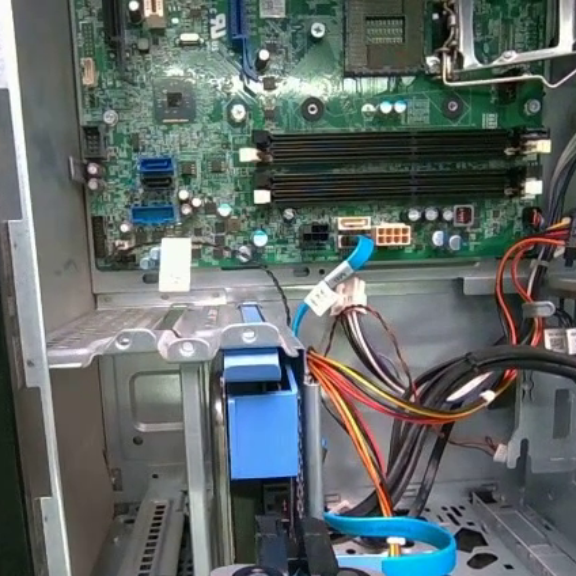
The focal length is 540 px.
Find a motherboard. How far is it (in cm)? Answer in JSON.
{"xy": [273, 132], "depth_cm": 28.3}
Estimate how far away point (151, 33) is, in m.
0.27
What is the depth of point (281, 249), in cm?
29.3
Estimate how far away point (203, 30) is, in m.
0.27
